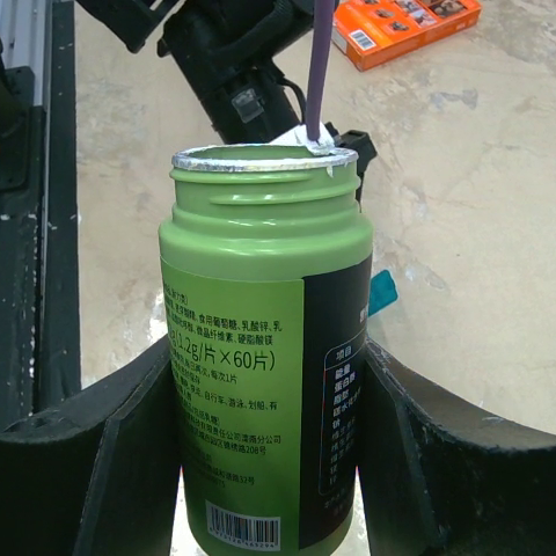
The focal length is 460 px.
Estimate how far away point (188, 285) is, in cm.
9.1
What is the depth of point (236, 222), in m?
0.086
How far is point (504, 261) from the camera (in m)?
0.424
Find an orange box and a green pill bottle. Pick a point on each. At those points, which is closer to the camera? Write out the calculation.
Orange box: at (374, 31), depth ≈ 54.5 cm
Green pill bottle: at (266, 240), depth ≈ 8.6 cm
Comparison: 8.6 < 54.5
Closer: green pill bottle
